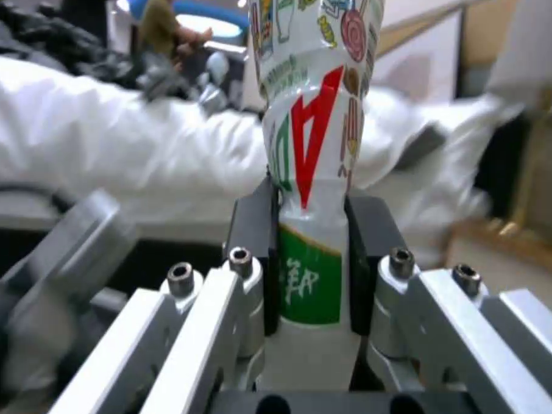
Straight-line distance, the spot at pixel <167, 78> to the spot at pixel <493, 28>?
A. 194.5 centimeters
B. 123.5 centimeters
B
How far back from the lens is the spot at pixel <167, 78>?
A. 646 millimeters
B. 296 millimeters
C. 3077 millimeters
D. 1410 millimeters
A
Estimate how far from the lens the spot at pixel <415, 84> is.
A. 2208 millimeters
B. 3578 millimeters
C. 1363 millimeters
C
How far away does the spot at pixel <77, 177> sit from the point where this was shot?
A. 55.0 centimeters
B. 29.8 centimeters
A
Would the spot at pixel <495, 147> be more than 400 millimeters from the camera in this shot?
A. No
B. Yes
B
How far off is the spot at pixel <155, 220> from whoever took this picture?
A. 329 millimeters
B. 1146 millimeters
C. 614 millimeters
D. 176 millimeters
C
